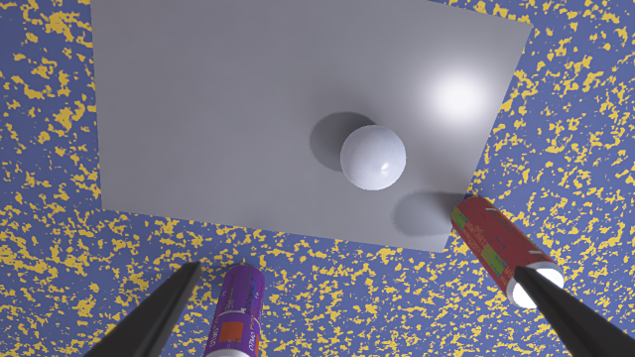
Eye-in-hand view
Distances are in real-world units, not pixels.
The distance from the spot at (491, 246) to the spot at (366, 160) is 15.4 cm.
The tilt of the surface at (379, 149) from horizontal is 35°.
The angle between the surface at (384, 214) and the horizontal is 0°.
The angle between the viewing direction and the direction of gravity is 24°.
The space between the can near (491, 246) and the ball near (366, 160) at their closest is 10.3 cm.
